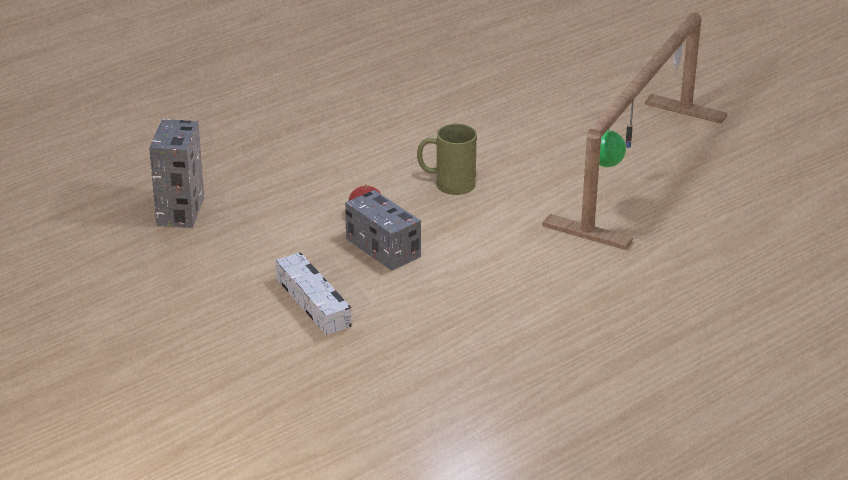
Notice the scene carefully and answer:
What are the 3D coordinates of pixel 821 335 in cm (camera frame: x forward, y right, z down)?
(291.3, 64.9, 15.6)

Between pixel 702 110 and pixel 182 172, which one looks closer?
pixel 182 172

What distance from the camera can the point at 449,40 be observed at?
12.321 feet

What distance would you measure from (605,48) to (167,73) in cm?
90.9

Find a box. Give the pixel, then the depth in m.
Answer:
(383, 230), 3.029 m

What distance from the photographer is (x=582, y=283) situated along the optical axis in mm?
3030

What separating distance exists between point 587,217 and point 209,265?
0.662 m

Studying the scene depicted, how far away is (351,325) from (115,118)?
827mm

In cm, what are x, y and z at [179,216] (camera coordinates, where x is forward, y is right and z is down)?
(315.0, -43.2, -4.2)

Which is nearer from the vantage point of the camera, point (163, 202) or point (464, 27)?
point (163, 202)

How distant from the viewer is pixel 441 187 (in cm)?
326.2

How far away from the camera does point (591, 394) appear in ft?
9.131

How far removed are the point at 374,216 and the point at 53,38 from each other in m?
1.055

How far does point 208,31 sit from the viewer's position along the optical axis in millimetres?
3782

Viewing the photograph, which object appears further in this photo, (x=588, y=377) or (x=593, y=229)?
(x=593, y=229)

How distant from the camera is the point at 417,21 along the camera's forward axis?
3826 millimetres

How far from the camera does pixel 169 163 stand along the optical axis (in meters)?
3.089

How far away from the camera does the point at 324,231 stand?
3155mm
